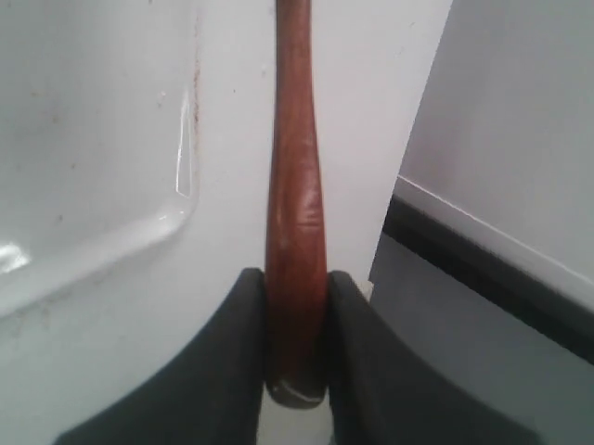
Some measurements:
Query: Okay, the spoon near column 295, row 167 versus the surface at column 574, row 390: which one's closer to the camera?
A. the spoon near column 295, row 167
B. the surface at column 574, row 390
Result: A
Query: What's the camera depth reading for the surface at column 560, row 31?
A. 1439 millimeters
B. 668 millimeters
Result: B
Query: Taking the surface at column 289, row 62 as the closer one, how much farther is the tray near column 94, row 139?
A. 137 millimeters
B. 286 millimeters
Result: A
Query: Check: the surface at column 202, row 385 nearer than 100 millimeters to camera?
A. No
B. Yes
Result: B
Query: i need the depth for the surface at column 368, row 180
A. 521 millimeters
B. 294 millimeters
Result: A
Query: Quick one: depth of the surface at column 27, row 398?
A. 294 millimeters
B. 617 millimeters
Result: A
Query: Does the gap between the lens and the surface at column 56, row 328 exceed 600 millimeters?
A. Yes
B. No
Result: B
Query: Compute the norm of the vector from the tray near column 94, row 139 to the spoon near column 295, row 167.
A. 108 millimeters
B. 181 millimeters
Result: B
